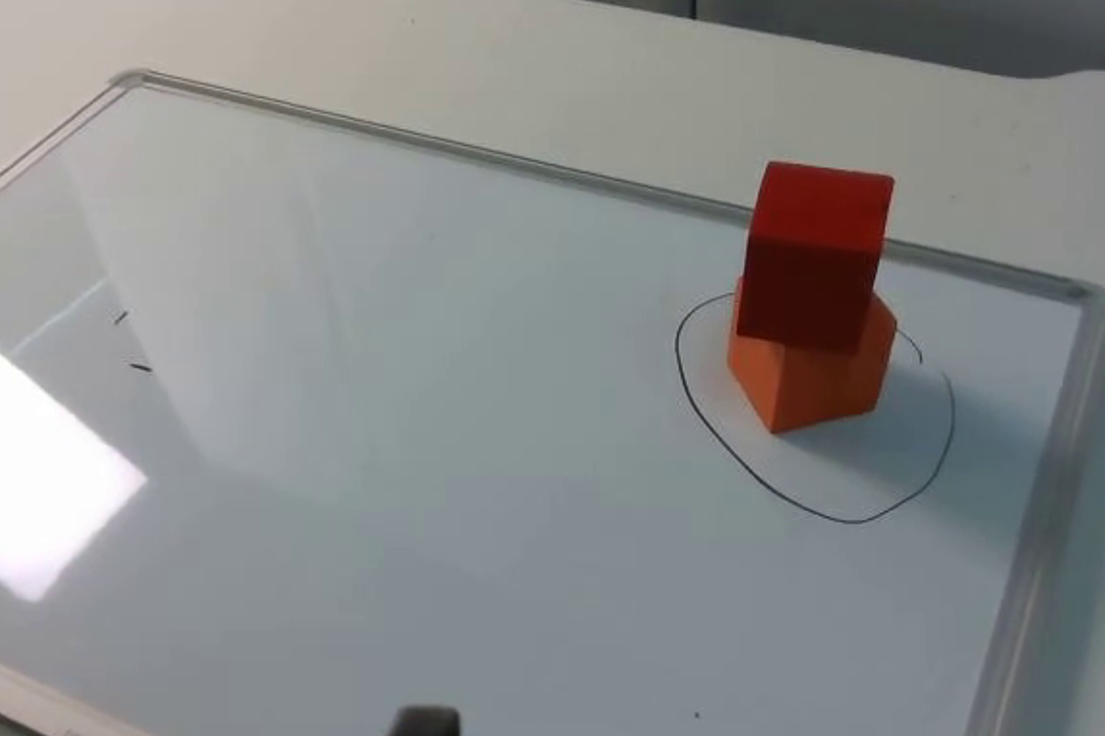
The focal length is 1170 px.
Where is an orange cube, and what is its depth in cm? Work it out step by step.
Pixel: (797, 388)
Opposite edges: (730, 357), (886, 368)
Span in the image = √((886 - 730)² + (368 - 357)²) = 156 px
Physical span ≈ 6.6 cm
Distance from the camera = focal length × physical span / span in the image = 1170 × 6.6 / 156 = 49.5 cm
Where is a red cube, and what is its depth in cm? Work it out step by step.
Pixel: (818, 222)
Opposite edges: (797, 346), (827, 169)
Span in the image = √((827 - 797)² + (346 - 169)²) = 180 px
Physical span ≈ 6.8 cm
Distance from the camera = focal length × physical span / span in the image = 1170 × 6.8 / 180 = 44.2 cm
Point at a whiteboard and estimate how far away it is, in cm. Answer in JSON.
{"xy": [299, 434], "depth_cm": 52.9}
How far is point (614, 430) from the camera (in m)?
0.52
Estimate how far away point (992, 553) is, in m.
0.46
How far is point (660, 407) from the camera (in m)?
0.52
